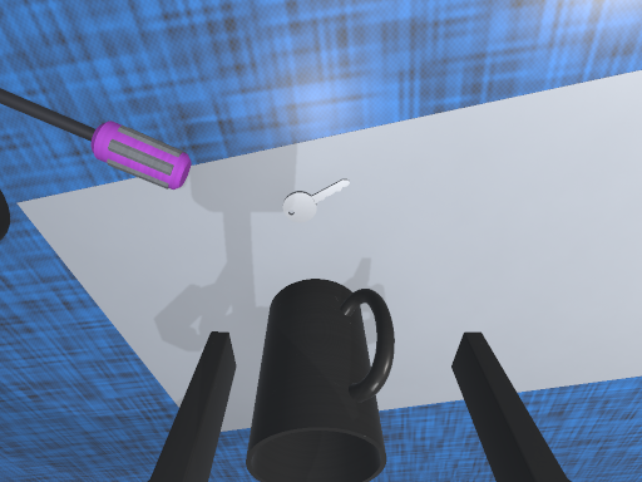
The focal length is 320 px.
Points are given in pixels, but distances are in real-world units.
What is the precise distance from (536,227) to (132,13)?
279mm

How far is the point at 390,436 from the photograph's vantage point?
15.29 inches

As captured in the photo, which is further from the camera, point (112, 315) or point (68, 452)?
point (68, 452)

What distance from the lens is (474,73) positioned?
0.178 metres

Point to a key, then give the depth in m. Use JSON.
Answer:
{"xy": [309, 202], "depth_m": 0.215}

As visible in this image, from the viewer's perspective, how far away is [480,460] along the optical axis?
0.427 m

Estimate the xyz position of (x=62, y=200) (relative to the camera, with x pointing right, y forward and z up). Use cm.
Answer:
(-17.1, 21.3, 2.7)

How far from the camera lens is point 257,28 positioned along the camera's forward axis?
16.5cm

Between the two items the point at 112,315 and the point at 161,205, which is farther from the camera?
the point at 112,315

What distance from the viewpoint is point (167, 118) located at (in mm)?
187

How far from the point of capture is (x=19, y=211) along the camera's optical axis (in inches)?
8.56

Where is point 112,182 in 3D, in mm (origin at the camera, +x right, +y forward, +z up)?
(-134, 208, 38)

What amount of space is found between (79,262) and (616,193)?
385mm

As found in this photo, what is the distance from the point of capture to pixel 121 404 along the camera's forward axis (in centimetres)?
34.1

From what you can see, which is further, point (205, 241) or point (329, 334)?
point (205, 241)

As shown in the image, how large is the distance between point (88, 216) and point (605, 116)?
334mm

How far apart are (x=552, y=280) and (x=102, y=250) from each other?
13.70 inches

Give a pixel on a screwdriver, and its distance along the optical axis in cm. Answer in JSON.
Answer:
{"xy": [115, 144], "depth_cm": 17.1}

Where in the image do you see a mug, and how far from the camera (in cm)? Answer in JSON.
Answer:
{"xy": [320, 387], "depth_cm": 17.6}

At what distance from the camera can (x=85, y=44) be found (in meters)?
0.167
